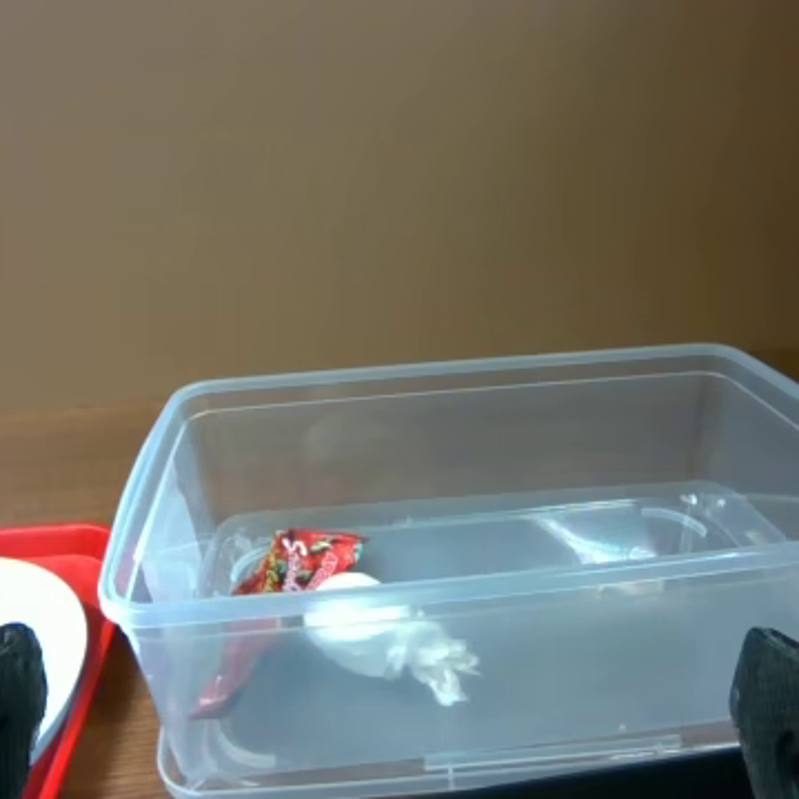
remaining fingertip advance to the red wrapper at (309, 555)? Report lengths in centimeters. Approx. 24.7 cm.
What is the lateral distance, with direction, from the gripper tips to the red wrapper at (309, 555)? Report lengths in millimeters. 44 mm to the left.
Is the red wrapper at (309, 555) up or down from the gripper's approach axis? Down.
